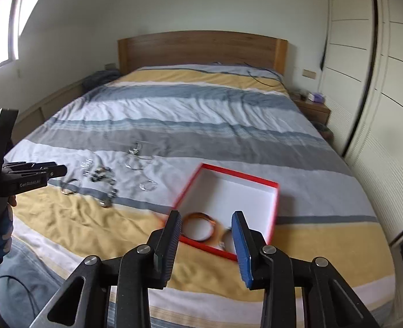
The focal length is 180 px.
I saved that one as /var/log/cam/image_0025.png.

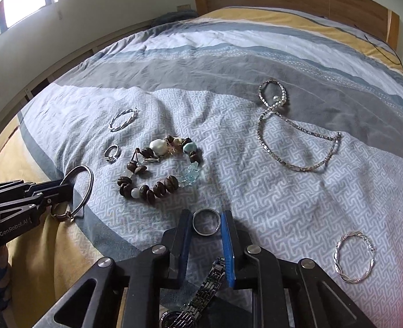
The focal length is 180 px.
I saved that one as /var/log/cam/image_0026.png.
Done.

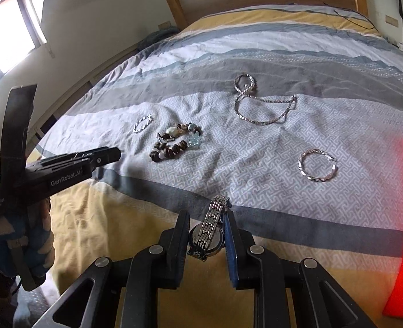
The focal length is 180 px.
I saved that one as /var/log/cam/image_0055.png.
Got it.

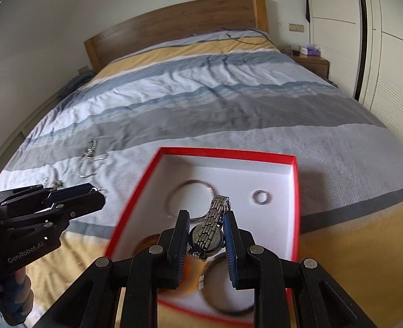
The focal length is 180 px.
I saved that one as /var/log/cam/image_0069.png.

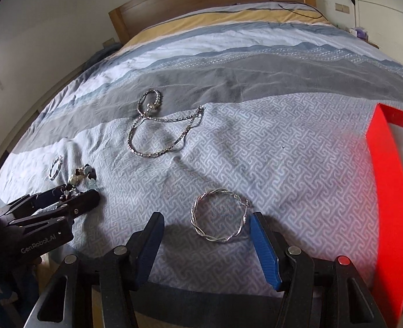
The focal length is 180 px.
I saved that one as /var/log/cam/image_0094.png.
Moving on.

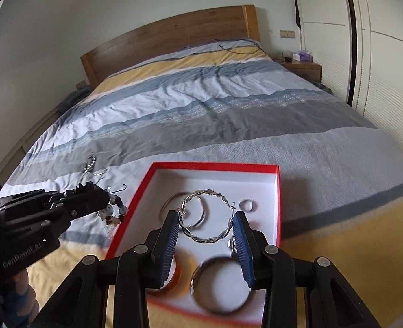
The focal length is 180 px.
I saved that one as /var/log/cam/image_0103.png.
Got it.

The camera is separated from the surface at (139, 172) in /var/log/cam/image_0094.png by 6.0 inches.
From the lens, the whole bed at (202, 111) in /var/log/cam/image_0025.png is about 33.1 inches away.
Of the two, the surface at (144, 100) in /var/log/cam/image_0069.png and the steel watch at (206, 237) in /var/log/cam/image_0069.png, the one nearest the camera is the steel watch at (206, 237) in /var/log/cam/image_0069.png.
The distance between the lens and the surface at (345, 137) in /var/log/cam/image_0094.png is 4.4 inches.
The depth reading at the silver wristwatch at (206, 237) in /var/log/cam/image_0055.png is 4.1 inches.
